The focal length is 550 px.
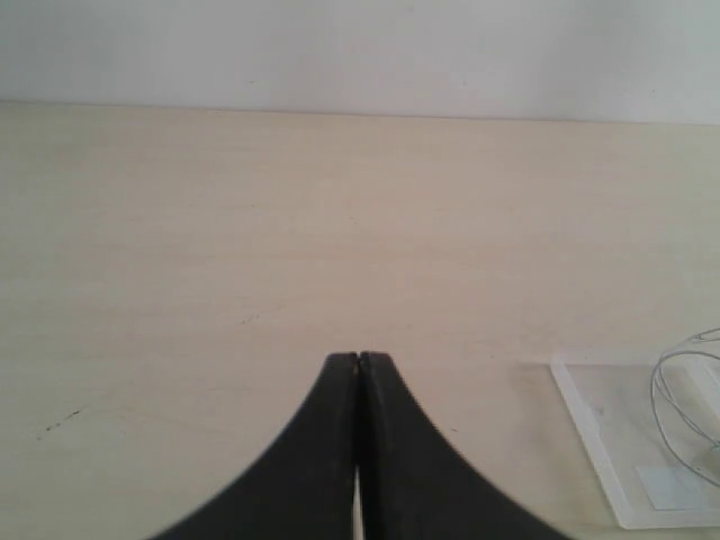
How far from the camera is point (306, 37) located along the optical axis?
2.005ft

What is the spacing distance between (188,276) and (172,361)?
83 mm

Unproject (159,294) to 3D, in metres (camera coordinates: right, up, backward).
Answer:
(-0.141, -0.035, -0.393)

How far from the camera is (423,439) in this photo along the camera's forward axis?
8.2cm

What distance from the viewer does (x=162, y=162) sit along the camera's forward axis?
543 millimetres

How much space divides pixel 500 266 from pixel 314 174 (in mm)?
205

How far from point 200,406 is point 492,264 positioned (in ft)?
0.82

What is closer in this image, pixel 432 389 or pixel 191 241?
pixel 432 389

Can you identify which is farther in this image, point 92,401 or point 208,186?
point 208,186

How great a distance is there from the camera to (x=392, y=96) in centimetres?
66.2

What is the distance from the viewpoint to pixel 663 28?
0.65m

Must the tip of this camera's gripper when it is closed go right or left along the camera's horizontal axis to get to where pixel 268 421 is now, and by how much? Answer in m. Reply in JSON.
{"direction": "left", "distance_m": 0.053}

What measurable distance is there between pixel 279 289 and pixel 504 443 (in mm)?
185

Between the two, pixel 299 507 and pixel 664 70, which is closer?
pixel 299 507

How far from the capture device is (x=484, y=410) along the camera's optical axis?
0.33m

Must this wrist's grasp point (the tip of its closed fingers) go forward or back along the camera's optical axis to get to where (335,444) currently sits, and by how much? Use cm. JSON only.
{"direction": "back", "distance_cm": 4.0}

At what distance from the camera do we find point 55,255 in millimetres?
418

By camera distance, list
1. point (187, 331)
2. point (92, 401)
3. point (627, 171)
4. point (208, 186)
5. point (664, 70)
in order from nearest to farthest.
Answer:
1. point (92, 401)
2. point (187, 331)
3. point (208, 186)
4. point (627, 171)
5. point (664, 70)

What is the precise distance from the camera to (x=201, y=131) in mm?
604

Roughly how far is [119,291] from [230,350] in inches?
3.90

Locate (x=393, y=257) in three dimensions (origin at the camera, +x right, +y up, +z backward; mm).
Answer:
(28, -10, -449)

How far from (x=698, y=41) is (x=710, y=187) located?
7.86 inches

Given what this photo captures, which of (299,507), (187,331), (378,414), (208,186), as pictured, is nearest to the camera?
(299,507)

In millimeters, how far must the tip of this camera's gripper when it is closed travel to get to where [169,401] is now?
239

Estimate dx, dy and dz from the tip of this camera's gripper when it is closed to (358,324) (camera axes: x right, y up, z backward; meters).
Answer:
(-0.002, -0.024, -0.264)

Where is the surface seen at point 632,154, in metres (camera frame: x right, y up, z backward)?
(0.314, 0.103, -0.638)

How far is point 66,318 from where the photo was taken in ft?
1.21
